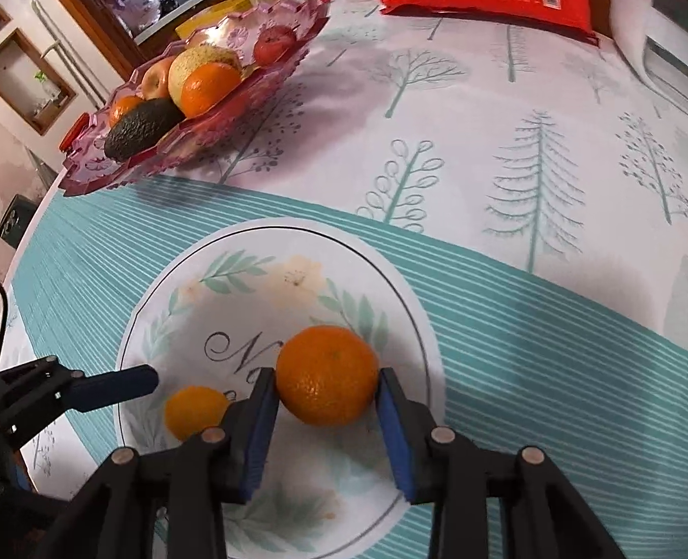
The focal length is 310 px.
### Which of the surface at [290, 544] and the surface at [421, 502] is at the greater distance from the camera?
the surface at [290, 544]

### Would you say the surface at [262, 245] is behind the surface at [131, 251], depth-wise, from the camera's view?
no

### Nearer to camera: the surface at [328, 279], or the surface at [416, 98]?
the surface at [328, 279]

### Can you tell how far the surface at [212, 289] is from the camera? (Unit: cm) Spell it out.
seventeen centimetres

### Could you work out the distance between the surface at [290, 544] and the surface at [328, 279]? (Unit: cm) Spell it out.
fourteen centimetres

